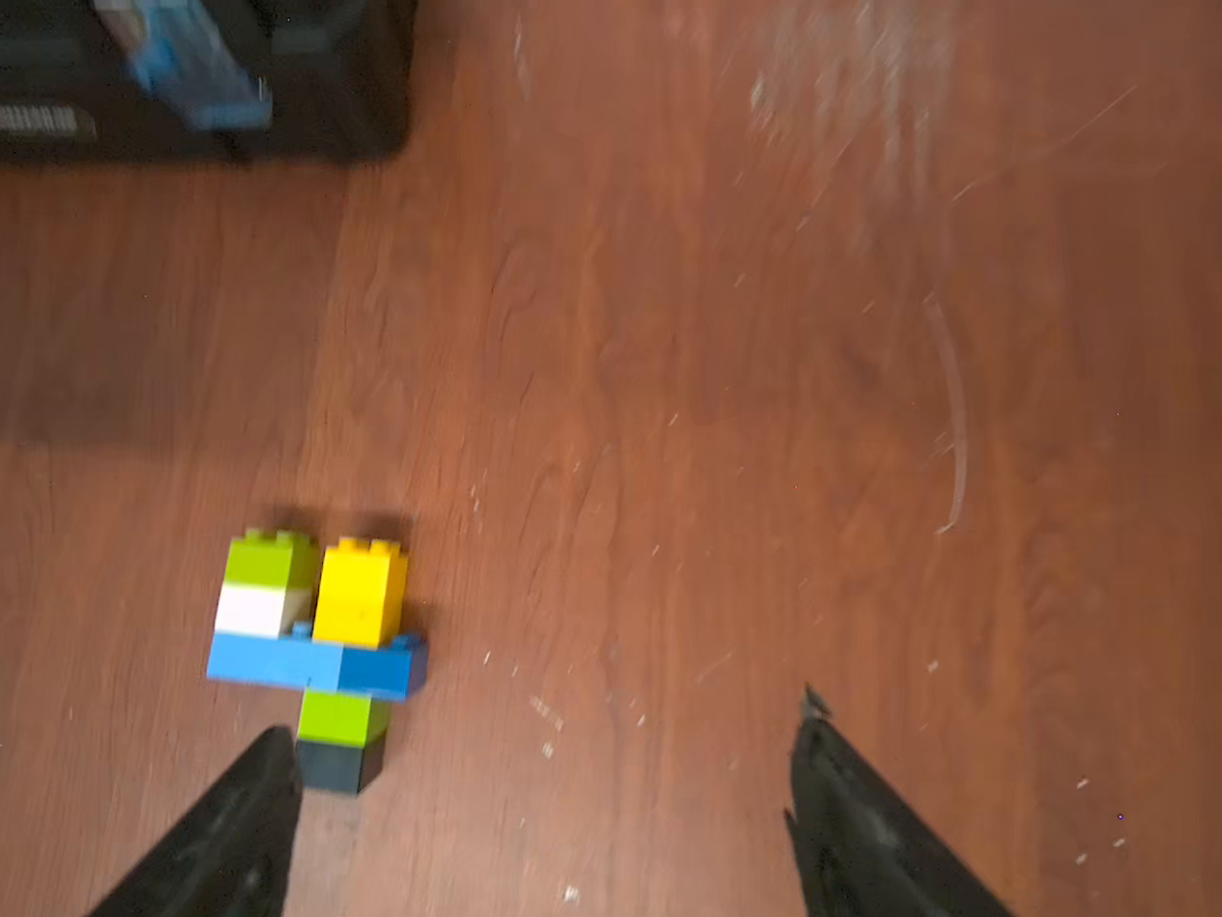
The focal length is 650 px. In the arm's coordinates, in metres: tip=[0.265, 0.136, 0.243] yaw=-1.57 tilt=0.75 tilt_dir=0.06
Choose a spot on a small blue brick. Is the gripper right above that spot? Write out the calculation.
Small blue brick: at (385, 674)
Where the gripper would land: (593, 652)
Offset right in the picture ≈ -0.092 m
Offset up in the picture ≈ -0.009 m
Picture right, in the arm's axes = (cos(yaw), sin(yaw)) = (cos(-1.57), sin(-1.57)) = (0.001, -1.000)
Picture up, in the arm's axes = (-sin(yaw), cos(yaw)) = (1.000, 0.001)
Move = offset right × picture right + offset up × picture up = -0.092 × (0.001, -1.000) + (-0.009) × (1.000, 0.001) = (-0.009, 0.092) m
New position = tip + move = (0.265, 0.136) + (-0.009, 0.092) = (0.256, 0.228) m
Length of the move = √((-0.009)² + 0.092²) = 0.092 m
Lined up (within 0.02 m)? 0.092 ≥ 0.02, so no
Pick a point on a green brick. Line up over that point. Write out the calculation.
Green brick: at (269, 561)
Where the gripper would land: (593, 652)
Offset right in the picture ≈ -0.150 m
Offset up in the picture ≈ 0.037 m
Picture right, in the arm's axes = (cos(yaw), sin(yaw)) = (cos(-1.57), sin(-1.57)) = (0.001, -1.000)
Picture up, in the arm's axes = (-sin(yaw), cos(yaw)) = (1.000, 0.001)
Move = offset right × picture right + offset up × picture up = -0.150 × (0.001, -1.000) + 0.037 × (1.000, 0.001) = (0.037, 0.150) m
New position = tip + move = (0.265, 0.136) + (0.037, 0.150) = (0.302, 0.286) m
Length of the move = √(0.037² + 0.150²) = 0.154 m
Lined up already (within 0.02 m)? 0.154 ≥ 0.02, so no
